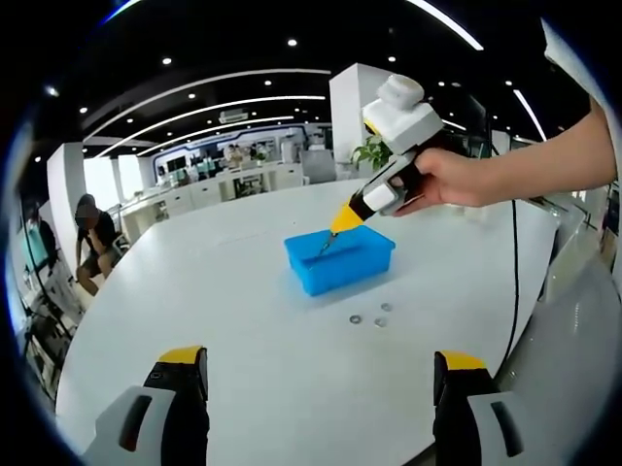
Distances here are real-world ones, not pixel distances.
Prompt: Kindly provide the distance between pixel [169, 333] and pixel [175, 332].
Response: 1.2 cm

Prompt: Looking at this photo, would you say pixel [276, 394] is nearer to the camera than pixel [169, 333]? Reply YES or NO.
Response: YES

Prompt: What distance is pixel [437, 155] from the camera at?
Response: 16.2 cm

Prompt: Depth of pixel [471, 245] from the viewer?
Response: 42.2 cm

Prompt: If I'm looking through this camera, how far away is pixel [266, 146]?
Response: 456.4 cm

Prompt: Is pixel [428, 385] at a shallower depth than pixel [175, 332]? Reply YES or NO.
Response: YES

